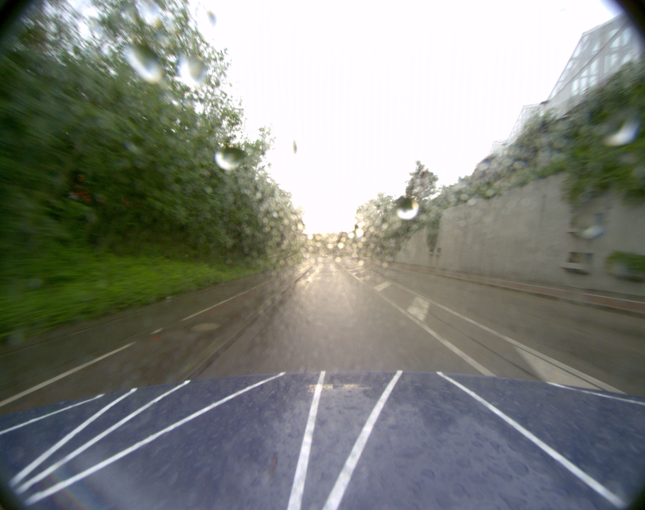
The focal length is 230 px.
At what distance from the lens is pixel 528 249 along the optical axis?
1095cm

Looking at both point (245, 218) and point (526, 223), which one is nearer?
point (526, 223)

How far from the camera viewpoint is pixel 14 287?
15.2 feet

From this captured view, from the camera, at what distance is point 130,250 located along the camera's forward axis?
9991mm

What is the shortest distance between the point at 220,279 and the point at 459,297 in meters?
10.8

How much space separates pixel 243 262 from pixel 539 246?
59.6 ft

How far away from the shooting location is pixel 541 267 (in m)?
10.2

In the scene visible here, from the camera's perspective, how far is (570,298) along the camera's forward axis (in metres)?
8.70

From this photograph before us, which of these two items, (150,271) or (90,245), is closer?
(150,271)

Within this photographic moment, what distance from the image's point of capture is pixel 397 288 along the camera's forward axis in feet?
41.8

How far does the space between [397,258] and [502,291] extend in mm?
25123

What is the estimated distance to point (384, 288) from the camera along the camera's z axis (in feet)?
41.1

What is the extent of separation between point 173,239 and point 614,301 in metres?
20.9

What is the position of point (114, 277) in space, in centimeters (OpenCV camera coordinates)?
(-571, 54, 617)

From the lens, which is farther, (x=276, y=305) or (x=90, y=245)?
(x=90, y=245)

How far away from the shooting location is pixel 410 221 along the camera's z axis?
26186 millimetres

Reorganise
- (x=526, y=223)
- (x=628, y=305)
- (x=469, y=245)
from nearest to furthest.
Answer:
(x=628, y=305)
(x=526, y=223)
(x=469, y=245)

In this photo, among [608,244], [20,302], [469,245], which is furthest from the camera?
[469,245]

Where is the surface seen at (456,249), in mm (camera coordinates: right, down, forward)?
(10518, -605, 17970)

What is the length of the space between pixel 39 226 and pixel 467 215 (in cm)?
2049

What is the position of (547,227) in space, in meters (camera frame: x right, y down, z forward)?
(9.96, -1.35, 10.07)

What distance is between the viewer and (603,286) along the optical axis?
7.69m

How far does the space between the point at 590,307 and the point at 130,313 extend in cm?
1437
